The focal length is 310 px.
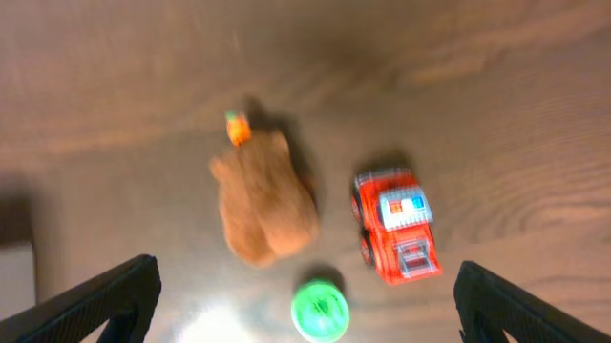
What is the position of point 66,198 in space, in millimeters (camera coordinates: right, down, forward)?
(-246, 30, 319)

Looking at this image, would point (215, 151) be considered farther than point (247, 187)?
Yes

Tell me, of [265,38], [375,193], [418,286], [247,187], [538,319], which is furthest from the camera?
[265,38]

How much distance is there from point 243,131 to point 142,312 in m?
0.208

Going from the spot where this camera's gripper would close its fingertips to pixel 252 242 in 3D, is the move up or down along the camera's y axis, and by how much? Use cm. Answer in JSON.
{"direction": "down", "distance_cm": 2.3}

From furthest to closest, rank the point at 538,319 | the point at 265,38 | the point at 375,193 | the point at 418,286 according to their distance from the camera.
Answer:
the point at 265,38 → the point at 418,286 → the point at 375,193 → the point at 538,319

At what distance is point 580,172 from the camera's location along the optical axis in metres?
0.320

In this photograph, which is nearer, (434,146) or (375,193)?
(375,193)

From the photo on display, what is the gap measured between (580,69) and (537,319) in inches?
15.47

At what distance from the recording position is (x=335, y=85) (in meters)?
0.329

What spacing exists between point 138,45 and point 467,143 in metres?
0.366

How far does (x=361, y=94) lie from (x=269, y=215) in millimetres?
169

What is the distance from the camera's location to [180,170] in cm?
32.1

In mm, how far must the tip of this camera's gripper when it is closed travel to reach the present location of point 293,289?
232

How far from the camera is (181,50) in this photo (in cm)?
33.3

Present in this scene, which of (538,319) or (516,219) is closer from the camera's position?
(538,319)

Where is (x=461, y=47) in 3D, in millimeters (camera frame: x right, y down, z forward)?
(172, -133, 332)

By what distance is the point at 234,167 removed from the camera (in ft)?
0.821

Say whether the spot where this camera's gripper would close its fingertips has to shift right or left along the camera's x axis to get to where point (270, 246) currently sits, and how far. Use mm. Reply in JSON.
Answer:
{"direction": "left", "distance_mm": 25}

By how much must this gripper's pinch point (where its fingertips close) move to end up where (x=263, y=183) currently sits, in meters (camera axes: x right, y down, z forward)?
(-0.030, -0.024, 0.150)

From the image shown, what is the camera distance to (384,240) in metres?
0.263

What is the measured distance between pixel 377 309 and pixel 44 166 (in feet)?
1.229

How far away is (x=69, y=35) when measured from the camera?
334 millimetres

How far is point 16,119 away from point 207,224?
23.4cm

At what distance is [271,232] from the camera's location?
0.241 m

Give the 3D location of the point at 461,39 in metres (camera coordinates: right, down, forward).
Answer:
(0.172, -0.142, 0.333)

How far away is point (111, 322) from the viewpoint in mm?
82
